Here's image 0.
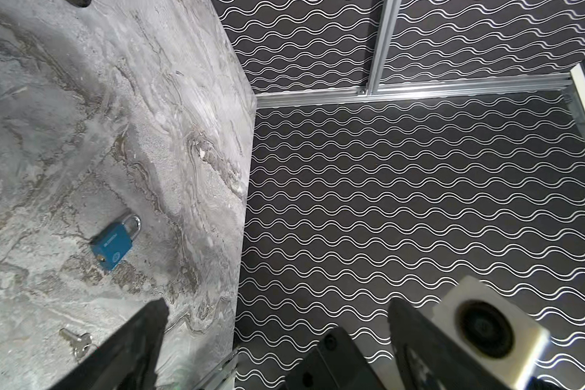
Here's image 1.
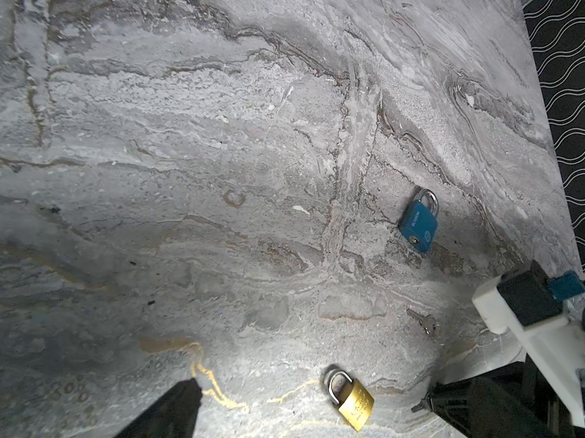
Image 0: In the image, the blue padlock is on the left.
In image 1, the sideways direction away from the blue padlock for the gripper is left.
